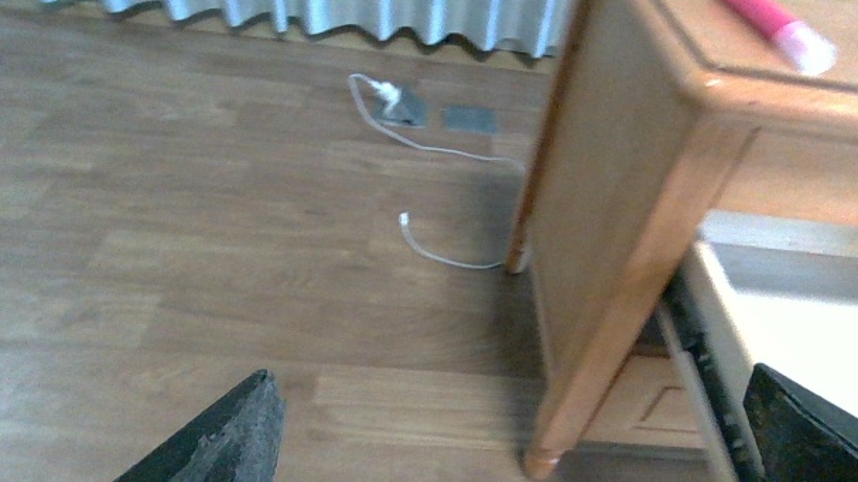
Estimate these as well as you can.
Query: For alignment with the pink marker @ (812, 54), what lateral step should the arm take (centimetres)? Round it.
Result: Right: 19 centimetres.
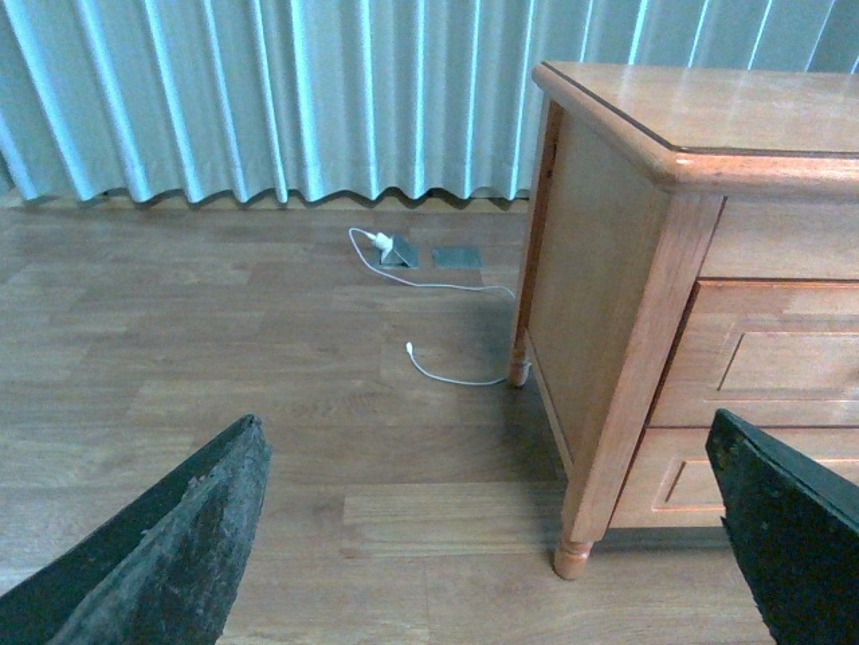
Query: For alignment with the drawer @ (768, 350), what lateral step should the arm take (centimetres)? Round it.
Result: Right: 27 centimetres.
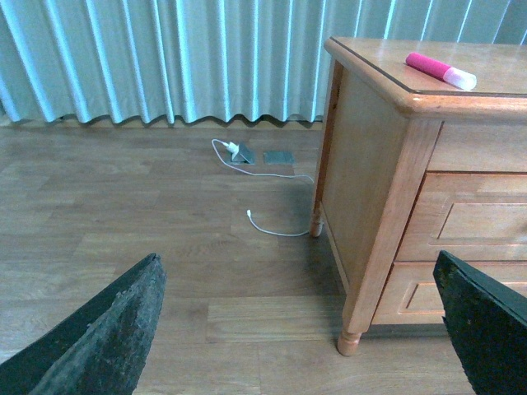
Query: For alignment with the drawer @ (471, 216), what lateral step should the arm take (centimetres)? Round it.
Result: Right: 27 centimetres.
